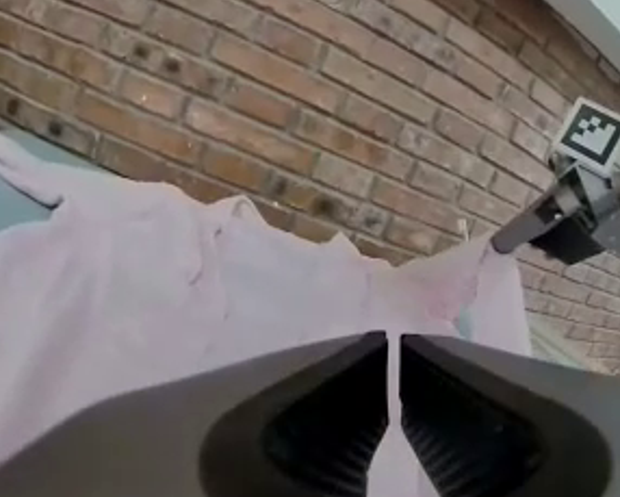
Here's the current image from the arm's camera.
Query: What's the range from the camera to the spot at pixel 350,79? Reply in plain English.
Result: It's about 20.5 inches away.
Query: Does the spot at pixel 618,111 fall at a range of less than 14 inches from the camera?
Result: no
Query: How far away from the viewer does the spot at pixel 341,61 sit? Reply in plain English.
Result: Depth: 20.0 inches.
Query: Please report the distance between the lens and the spot at pixel 282,11. Reply in plain English.
Result: 18.5 inches from the camera.
Query: how about the spot at pixel 133,85, is it farther than 30 inches from the camera
Result: no
Query: I'd like the distance from the camera to the spot at pixel 456,33. Reply in plain English.
Result: It's about 19.4 inches away.
